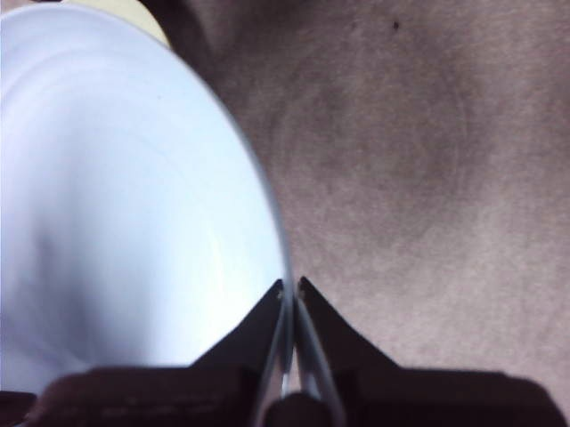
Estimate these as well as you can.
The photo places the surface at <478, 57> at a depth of 20.0 centimetres.
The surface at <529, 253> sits 19.4 centimetres from the camera.
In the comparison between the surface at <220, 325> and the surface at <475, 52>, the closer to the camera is the surface at <220, 325>.
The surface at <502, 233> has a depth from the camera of 20.0 centimetres.
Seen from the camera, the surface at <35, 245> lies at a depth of 20.0 centimetres.
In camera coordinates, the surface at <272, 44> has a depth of 25.8 centimetres.
